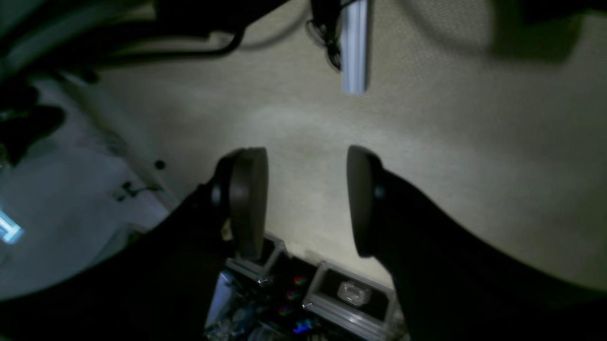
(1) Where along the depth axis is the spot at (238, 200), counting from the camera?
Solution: 3.3 in.
